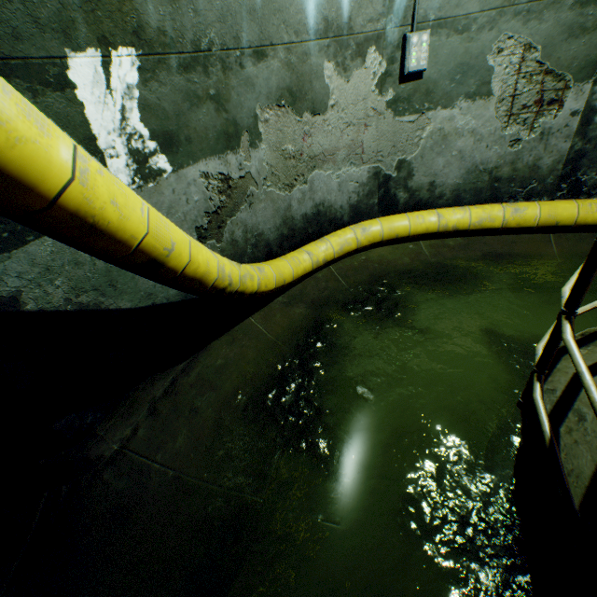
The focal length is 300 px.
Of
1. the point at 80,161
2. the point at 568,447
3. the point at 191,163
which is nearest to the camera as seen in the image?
the point at 80,161

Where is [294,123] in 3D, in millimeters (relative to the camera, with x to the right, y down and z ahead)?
(-54, -2261, 3859)

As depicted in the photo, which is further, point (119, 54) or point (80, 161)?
point (119, 54)

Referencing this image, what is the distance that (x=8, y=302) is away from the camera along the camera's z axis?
1.96 metres

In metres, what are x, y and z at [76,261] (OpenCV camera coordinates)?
(-1.74, -0.29, 2.34)

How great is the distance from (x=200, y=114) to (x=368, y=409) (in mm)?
3525

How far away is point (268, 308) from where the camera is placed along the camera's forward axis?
4223 mm

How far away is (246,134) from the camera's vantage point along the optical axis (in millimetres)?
3537

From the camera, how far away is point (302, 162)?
418 centimetres

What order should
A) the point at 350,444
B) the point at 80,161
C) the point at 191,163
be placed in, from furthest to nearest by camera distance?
the point at 191,163 > the point at 350,444 > the point at 80,161

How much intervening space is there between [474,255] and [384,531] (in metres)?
4.16

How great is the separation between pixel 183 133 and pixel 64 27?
3.59 feet

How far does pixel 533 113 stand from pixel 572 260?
7.16 ft

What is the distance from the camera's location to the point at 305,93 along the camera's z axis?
3750 mm

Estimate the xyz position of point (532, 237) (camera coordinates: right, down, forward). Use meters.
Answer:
(3.73, -0.98, 4.77)

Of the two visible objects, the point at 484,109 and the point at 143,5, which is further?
the point at 484,109

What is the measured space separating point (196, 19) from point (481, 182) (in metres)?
4.46

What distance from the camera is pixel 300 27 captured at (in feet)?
10.8

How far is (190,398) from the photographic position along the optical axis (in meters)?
3.15

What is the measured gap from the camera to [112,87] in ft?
7.68

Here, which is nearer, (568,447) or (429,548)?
(568,447)

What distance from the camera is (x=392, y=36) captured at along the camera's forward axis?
368cm

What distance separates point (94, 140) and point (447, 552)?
13.3 ft
